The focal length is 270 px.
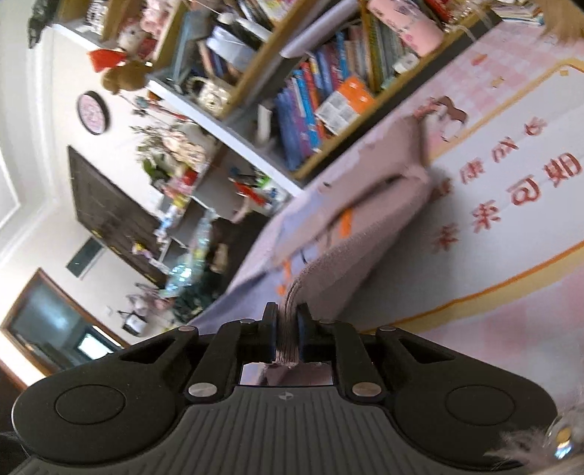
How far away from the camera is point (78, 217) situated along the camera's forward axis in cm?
232.6

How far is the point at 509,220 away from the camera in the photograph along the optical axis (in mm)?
141

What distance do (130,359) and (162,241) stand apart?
59.69 inches

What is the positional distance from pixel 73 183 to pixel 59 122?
66.8 cm

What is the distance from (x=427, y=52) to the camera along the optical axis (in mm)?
434

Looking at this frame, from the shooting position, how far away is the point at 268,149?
815 mm

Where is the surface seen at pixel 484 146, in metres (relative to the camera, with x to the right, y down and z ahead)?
(0.179, -0.085, 0.204)

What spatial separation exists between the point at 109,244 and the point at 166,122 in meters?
2.073

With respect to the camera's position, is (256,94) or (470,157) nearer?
(470,157)

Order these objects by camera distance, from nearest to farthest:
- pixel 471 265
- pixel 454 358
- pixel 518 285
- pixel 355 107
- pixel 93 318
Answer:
pixel 454 358 → pixel 518 285 → pixel 471 265 → pixel 355 107 → pixel 93 318

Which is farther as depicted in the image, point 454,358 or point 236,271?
point 236,271

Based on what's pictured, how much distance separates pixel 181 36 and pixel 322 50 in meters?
0.388

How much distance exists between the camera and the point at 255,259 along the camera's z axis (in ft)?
2.396

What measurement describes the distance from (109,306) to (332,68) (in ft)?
9.171

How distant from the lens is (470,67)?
0.324m

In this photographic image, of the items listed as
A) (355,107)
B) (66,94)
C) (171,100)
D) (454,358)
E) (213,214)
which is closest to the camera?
(454,358)

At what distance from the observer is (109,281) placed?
94.05 inches

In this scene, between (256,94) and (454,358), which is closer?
(454,358)

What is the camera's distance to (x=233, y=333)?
0.084 meters

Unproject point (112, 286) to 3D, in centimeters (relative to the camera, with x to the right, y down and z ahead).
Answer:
(-183.4, 49.1, 239.4)

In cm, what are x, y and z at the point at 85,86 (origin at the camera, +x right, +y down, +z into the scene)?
(-119.5, -89.7, 110.8)

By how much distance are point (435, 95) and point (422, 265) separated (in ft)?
1.188

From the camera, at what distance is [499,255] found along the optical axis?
13.5cm
